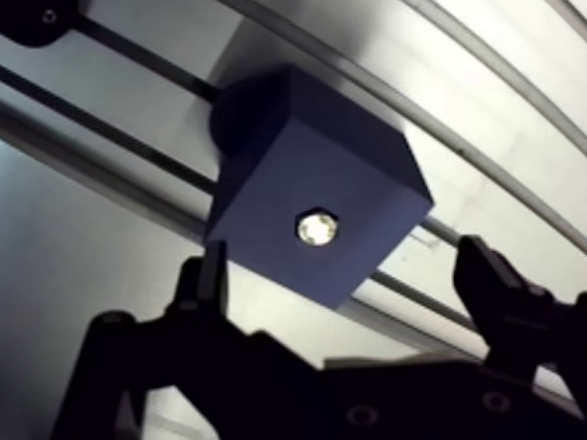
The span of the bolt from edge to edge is 1.8 cm.
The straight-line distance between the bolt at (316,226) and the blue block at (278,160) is 3.5 cm.
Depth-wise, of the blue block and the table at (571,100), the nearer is the blue block.
